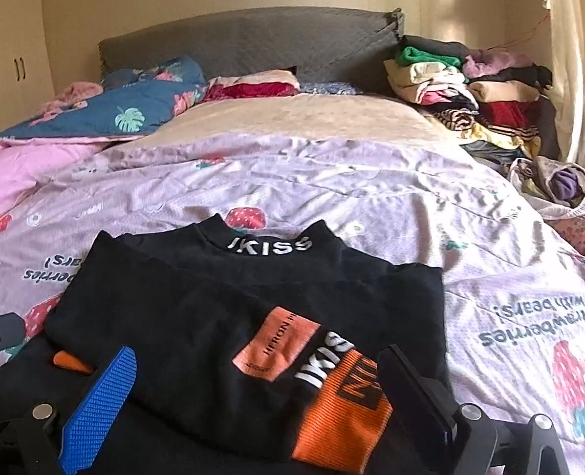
Measured in 3D, the distance from point <381, 309> to point <235, 424> is 15.7 centimeters.
From where the picture was taken, point <381, 309> is about 25.3 centimeters away.
Of point <41, 185> and point <472, 135>, the camera is farther from point <472, 135>.
From the lens, point <235, 424> is about 16.0 centimeters away.
The photo places point <289, 393> at a depth of 17.9 centimeters.
Point <251, 344> has a depth from the camera of 22.0 centimeters.
Point <365, 382> lies at roughly 18.4 centimeters from the camera.
